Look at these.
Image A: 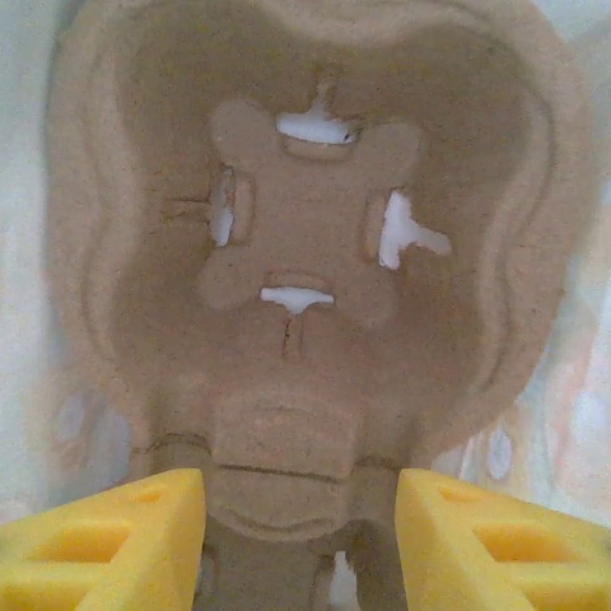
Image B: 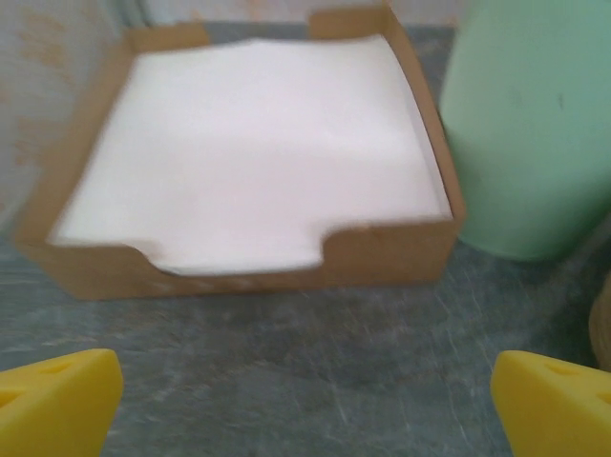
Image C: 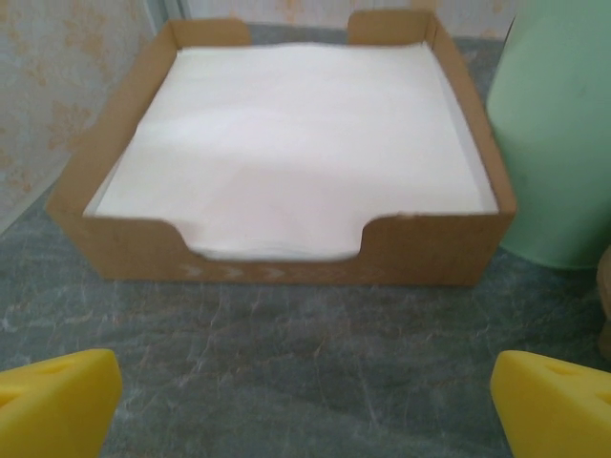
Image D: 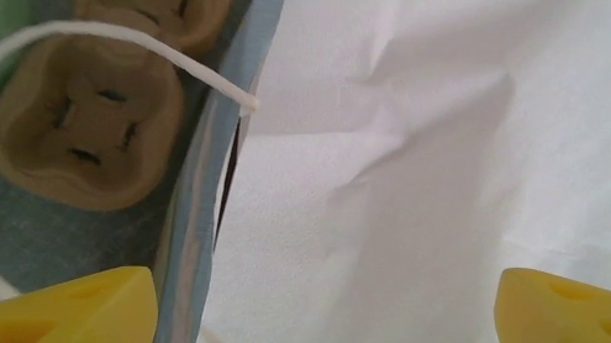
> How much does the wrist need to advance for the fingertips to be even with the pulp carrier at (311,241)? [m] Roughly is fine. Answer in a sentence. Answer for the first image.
Along the gripper's pointing direction, the pulp carrier at (311,241) lies ahead of the fingertips by 0.04m.
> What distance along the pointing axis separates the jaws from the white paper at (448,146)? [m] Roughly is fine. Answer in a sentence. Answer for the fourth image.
The axial distance from the jaws to the white paper at (448,146) is 0.07m.
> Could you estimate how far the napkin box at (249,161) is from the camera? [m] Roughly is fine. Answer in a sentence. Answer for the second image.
The estimated depth of the napkin box at (249,161) from the camera is 0.22m.
